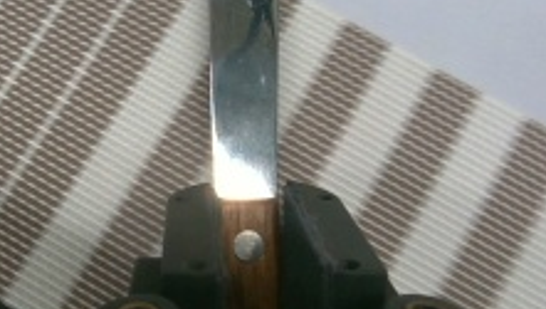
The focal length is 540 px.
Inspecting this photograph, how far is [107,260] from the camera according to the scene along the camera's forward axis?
109 millimetres

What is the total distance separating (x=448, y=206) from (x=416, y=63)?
0.03 meters

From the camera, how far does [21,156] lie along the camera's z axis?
111mm

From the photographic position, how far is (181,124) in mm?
116

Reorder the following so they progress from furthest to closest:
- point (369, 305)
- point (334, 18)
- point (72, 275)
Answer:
point (334, 18) > point (72, 275) > point (369, 305)

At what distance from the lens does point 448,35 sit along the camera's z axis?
0.13m

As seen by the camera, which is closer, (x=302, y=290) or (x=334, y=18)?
(x=302, y=290)

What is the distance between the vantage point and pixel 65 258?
108mm

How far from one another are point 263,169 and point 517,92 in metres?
0.07

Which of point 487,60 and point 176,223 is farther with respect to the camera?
point 487,60

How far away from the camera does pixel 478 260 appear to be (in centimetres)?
12.0

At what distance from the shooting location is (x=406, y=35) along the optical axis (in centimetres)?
13.0

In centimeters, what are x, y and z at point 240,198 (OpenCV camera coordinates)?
(-0.6, 0.8, 9.5)

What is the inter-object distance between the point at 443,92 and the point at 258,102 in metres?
0.05

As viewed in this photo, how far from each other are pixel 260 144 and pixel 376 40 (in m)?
0.05

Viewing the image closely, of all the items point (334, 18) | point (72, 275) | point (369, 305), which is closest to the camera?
point (369, 305)

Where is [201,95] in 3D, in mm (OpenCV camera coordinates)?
(-15, -12, 111)

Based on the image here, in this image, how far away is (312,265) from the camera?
0.08m

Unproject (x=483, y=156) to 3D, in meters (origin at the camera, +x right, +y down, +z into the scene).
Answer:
(0.045, 0.001, 0.125)

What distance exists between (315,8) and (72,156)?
64 mm

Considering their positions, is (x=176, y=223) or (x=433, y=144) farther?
(x=433, y=144)

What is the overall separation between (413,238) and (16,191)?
0.09m

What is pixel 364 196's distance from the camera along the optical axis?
0.12 m
